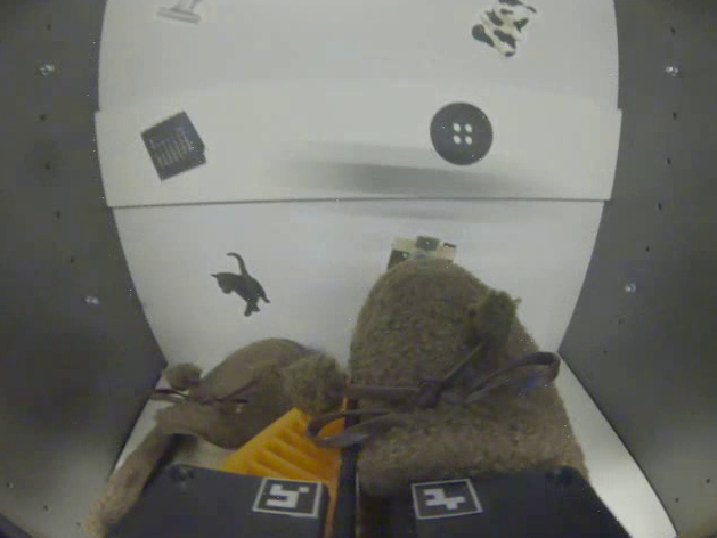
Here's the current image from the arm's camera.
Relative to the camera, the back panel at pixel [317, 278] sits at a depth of 23.7 centimetres.
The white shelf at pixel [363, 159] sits 20.0 centimetres from the camera.
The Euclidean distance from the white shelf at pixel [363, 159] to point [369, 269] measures 7.9 centimetres.
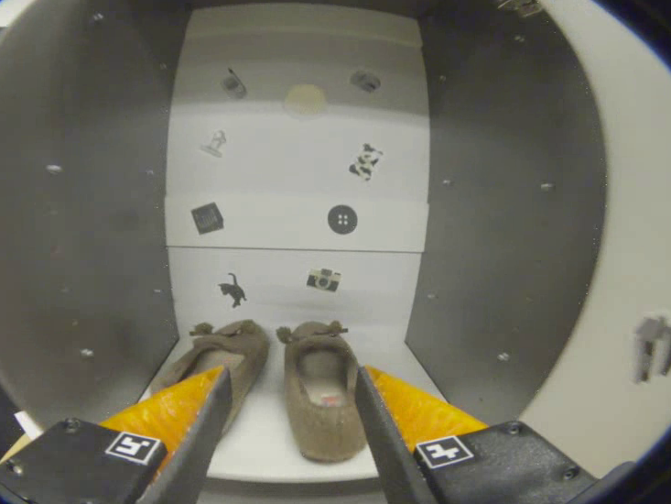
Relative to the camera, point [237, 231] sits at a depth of 35.9 centimetres.
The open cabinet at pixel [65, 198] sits 14.6 centimetres from the camera.
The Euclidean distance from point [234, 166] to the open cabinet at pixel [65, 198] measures 22.1 centimetres.
